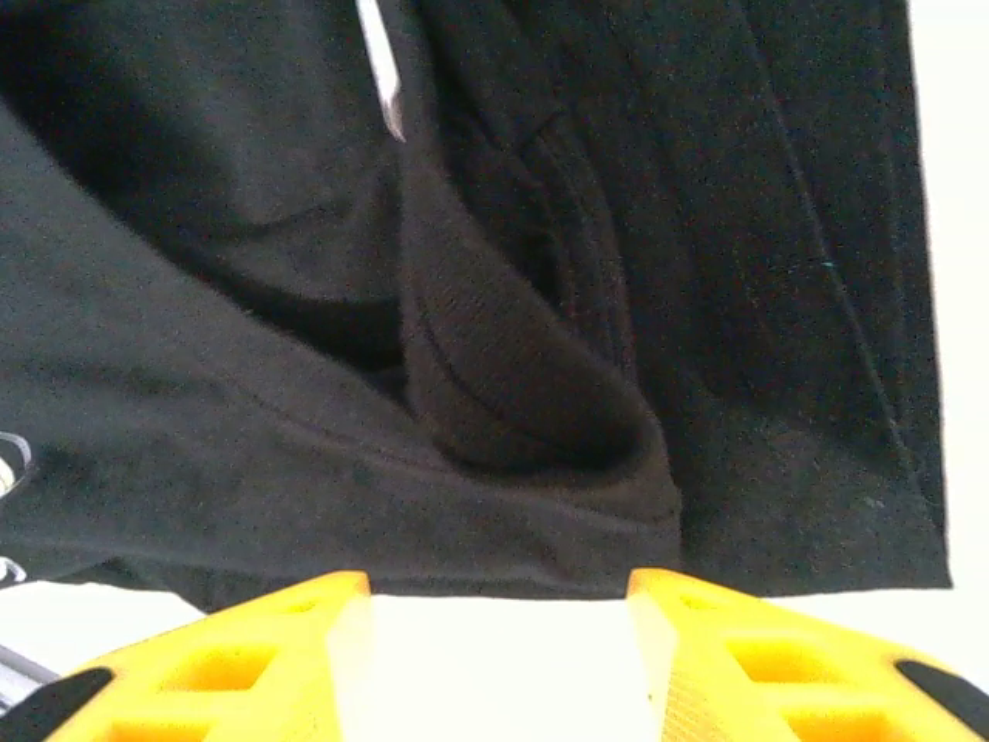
lateral move to align with the folded hem near (x=527, y=464) = 7mm right.
camera depth of the folded hem near (x=527, y=464) = 127mm.
